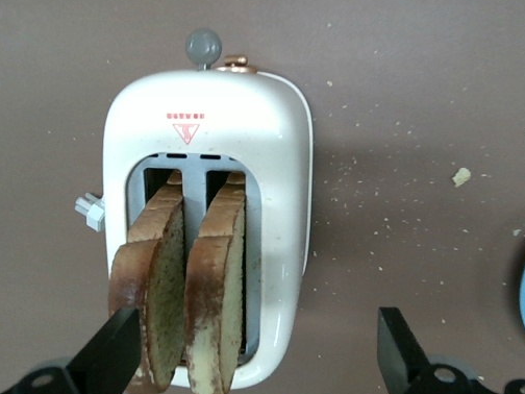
Moving the gripper left: does that take it away from the slice?
No

Does the gripper undershoot the slice with its fingertips when it advances 9 centimeters in its pointing direction?
No

